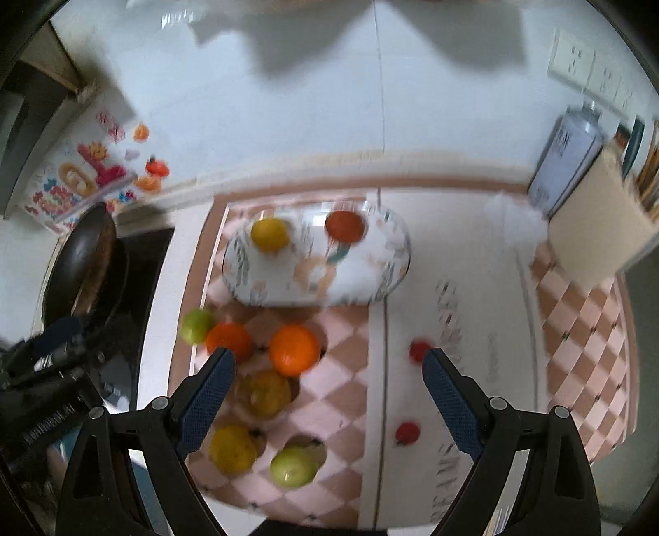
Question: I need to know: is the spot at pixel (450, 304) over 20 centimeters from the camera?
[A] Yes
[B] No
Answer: [A]

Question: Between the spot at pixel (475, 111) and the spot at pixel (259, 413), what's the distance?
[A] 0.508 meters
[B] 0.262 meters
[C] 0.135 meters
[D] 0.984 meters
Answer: [A]

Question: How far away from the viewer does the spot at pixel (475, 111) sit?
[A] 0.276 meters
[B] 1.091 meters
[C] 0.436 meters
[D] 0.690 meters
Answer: [A]

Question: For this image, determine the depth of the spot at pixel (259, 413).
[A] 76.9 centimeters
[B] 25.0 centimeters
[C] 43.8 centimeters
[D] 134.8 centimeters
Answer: [B]

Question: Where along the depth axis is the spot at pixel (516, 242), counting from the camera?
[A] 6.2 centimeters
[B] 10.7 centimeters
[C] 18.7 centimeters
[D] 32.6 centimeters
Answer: [D]

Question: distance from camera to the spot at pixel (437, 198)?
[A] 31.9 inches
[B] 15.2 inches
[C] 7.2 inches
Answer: [B]

